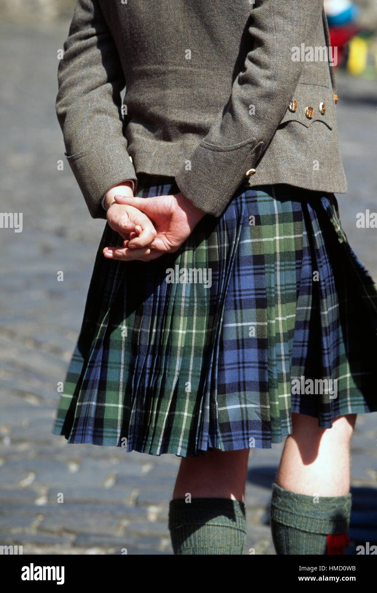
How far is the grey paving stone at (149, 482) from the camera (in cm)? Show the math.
Edges: (117, 478), (173, 483)
Actual size ≈ 22.1 cm
Apparent size = √((173 − 117)² + (483 − 478)²) = 56 px
Focal length ≈ 1560 px
Depth = focal length × actual size ÷ apparent size = 1560 × 22.1 ÷ 56 = 615.6 cm
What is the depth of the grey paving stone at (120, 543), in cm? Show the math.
Edges: (74, 544), (166, 544)
Actual size ≈ 31.3 cm
Apparent size = 166 − 74 = 92 px
Depth = focal length × actual size ÷ apparent size = 1560 × 31.3 ÷ 92 = 530.7 cm
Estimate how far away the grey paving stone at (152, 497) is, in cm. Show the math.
Edges: (137, 497), (170, 498)
Actual size ≈ 12.4 cm
Apparent size = √((170 − 137)² + (498 − 497)²) = 33 px
Depth = focal length × actual size ÷ apparent size = 1560 × 12.4 ÷ 33 = 586.2 cm
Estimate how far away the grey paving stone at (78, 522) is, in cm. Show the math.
Edges: (41, 522), (117, 524)
Actual size ≈ 26.5 cm
Apparent size = √((117 − 41)² + (524 − 522)²) = 76 px
Depth = focal length × actual size ÷ apparent size = 1560 × 26.5 ÷ 76 = 543.9 cm
